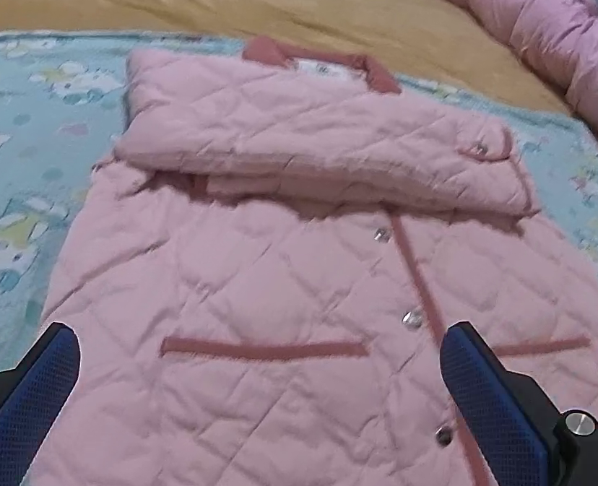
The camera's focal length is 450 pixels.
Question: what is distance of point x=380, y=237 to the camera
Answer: 409 millimeters

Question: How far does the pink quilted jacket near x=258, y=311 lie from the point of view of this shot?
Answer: 310 millimeters

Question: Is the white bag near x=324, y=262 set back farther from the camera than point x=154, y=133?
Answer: I don't see a white bag.

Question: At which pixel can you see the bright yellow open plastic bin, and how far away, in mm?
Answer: No bright yellow open plastic bin in view, so I can't say.

